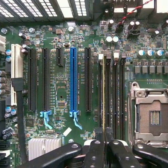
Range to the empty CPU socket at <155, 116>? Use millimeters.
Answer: ~189 millimeters
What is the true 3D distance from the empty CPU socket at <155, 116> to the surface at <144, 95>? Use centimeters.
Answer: ~3.6 centimeters
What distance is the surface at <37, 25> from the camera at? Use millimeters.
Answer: ~212 millimeters
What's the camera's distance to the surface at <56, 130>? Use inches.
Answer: ~8.1 inches
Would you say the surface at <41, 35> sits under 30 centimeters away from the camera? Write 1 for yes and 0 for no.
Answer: 1
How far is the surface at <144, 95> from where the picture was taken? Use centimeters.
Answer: ~19.0 centimeters
